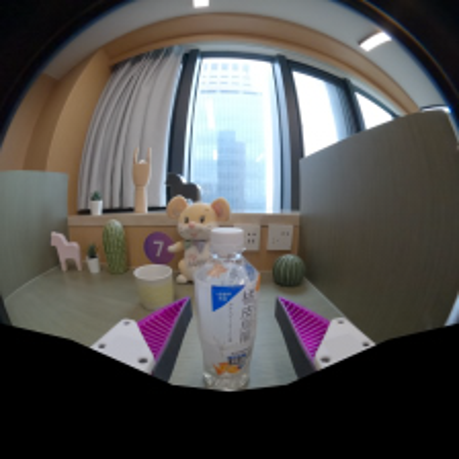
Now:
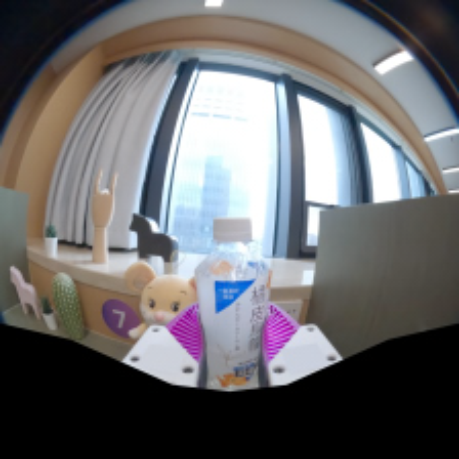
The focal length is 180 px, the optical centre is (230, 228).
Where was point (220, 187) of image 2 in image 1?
[231, 154]
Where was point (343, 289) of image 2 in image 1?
[316, 209]
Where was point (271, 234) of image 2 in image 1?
[278, 191]
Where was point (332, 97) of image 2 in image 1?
[327, 71]
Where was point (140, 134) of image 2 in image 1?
[160, 117]
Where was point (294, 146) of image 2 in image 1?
[291, 116]
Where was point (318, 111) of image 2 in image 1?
[315, 84]
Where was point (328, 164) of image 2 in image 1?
[326, 130]
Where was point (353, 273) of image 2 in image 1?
[320, 196]
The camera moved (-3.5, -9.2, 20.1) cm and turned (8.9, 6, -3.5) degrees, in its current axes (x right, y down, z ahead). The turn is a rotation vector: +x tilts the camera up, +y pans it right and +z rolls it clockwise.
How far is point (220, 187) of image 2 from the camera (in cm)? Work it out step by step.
Match in image 1: (231, 154)
Lens distortion: too large to triangulate
Depth ≈ 101.8 cm
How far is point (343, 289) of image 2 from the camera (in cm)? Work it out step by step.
Match in image 1: (316, 209)
Lens distortion: too large to triangulate
Depth ≈ 30.2 cm
